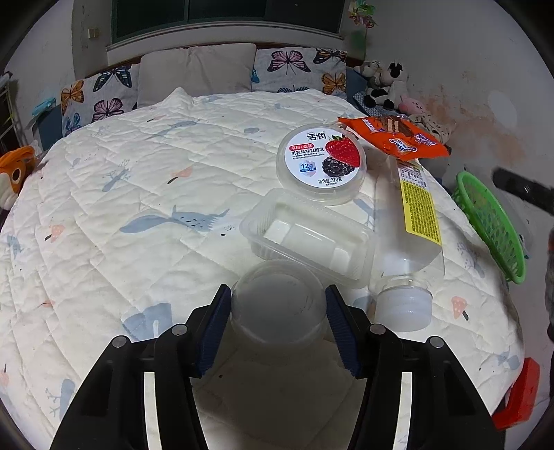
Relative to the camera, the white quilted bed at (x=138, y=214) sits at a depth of 17.2 cm.
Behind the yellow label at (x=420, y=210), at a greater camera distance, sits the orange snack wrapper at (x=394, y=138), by 5.1 cm.
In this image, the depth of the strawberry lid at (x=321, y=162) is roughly 19.1 cm.
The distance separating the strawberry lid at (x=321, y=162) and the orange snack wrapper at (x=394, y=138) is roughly 9.1 cm.
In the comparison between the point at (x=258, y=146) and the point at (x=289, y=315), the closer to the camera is the point at (x=289, y=315).
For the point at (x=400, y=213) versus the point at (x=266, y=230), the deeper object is the point at (x=266, y=230).
